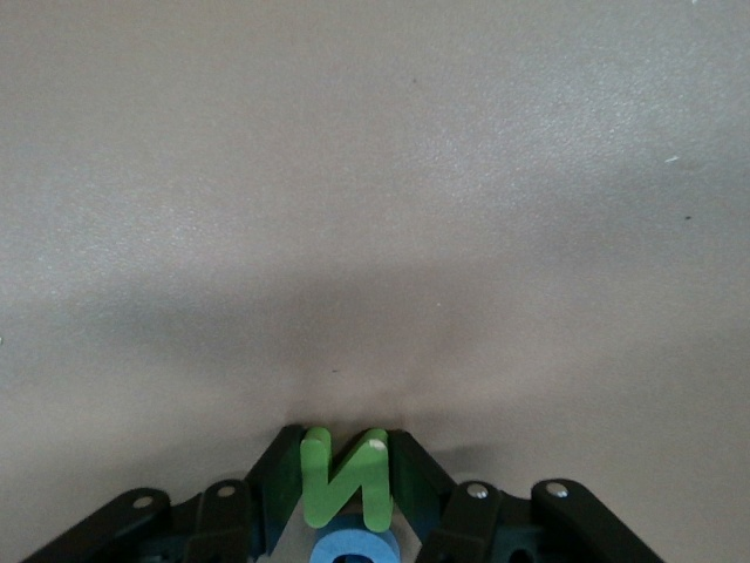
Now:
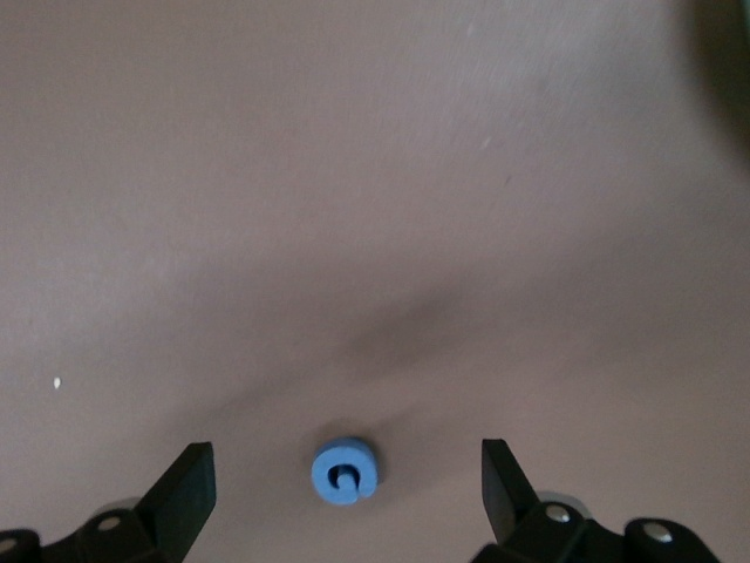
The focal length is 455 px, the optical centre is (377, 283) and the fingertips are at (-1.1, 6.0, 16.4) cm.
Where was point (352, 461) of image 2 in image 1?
[362, 550]
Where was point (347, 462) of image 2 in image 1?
[357, 552]
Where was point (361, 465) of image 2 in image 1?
[375, 552]
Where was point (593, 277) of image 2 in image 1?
out of view
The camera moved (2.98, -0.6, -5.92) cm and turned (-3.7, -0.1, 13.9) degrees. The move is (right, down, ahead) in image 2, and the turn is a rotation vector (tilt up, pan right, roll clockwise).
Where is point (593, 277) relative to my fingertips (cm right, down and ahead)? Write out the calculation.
Same point in image 1: out of view, so can't triangulate
Depth by eye: about 20.3 cm
Right of the camera = (x - centre x) * depth / focal length = (593 - 377) * 20.3 / 455 = 9.6 cm
Down from the camera = (y - centre y) * depth / focal length = (277 - 283) * 20.3 / 455 = -0.3 cm
From the fingertips = (right, down, depth) - fingertips = (9.6, -0.3, 20.3) - (-1.1, 6.0, 16.4) = (10.7, -6.3, 3.9) cm
If I closed now, would that point be between the fingertips? no
